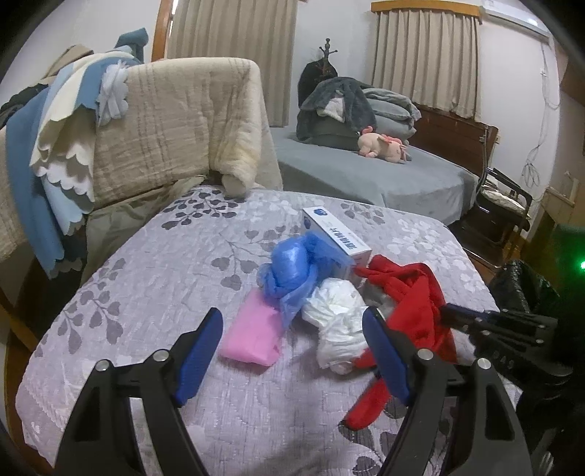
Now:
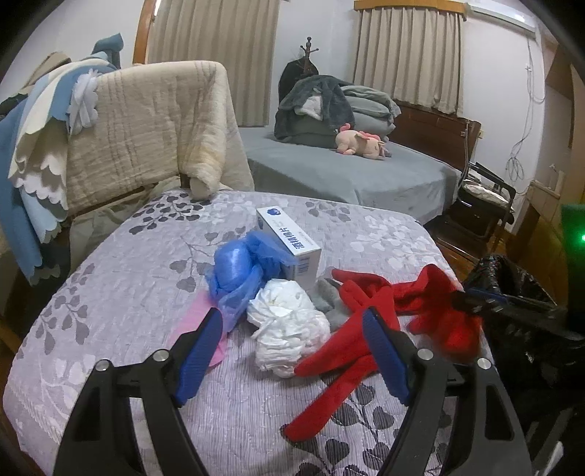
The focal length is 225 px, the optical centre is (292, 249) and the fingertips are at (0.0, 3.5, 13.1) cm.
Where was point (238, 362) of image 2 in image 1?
[293, 361]
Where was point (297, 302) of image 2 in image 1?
[352, 300]
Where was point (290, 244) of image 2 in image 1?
[343, 244]
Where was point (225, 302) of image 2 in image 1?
[287, 300]
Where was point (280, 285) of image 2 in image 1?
[337, 283]
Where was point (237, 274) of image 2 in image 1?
[298, 272]
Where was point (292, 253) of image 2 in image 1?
[347, 254]
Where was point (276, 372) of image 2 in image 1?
[334, 369]
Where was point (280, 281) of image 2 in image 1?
[336, 280]
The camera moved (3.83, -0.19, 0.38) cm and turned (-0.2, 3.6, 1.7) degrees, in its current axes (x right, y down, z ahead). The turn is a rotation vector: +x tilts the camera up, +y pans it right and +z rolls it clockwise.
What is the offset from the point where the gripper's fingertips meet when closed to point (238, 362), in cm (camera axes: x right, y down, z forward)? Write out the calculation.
In image 1: (293, 361)
Lens distortion: too large to triangulate
Depth ≈ 16.8 cm
Right of the camera ≈ -4.5 cm
Down from the camera ≈ 9.5 cm
Offset = (right, down, depth) - fingertips = (-4.5, 9.5, 16.8) - (0.0, 3.5, 13.1) = (-4.5, 6.0, 3.7) cm
Between the fingers? no
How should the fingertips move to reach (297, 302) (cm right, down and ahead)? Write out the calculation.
In image 1: (352, 300)
Lens distortion: too large to triangulate
Depth ≈ 18.6 cm
Right of the camera = (x - centre x) · depth / focal length = (297 - 292) · 18.6 / 225 = 0.4 cm
Down from the camera = (y - centre y) · depth / focal length = (302 - 249) · 18.6 / 225 = 4.4 cm
Offset = (right, down, depth) - fingertips = (0.4, 4.4, 18.6) - (0.0, 3.5, 13.1) = (0.4, 0.9, 5.5) cm
Between the fingers? no
